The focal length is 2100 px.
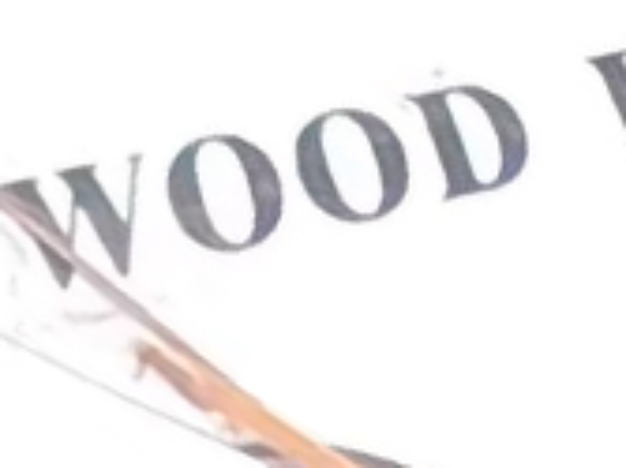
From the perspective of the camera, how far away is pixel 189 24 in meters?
1.068

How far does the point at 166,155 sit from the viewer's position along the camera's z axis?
1.025m

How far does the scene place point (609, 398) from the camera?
923 millimetres

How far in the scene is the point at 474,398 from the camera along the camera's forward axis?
0.924 m

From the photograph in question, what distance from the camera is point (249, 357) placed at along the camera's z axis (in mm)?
947

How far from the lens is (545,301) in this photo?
3.164 feet

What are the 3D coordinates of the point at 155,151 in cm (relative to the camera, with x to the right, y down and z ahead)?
(-7.5, -4.0, 102.8)

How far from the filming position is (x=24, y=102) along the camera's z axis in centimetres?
104.8

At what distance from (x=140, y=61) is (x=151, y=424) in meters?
0.490

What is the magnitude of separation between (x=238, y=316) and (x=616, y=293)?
0.569 ft

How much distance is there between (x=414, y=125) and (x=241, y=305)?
0.134 meters

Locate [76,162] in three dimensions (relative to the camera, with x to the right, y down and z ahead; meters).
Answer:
(-0.112, -0.034, 1.026)

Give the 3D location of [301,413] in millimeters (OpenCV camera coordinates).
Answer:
(-5, 78, 925)

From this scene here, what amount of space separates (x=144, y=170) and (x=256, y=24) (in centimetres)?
10.2

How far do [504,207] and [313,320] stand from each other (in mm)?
112

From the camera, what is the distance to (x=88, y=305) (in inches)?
38.26

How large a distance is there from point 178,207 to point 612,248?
8.08 inches

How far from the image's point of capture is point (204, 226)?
99.7cm
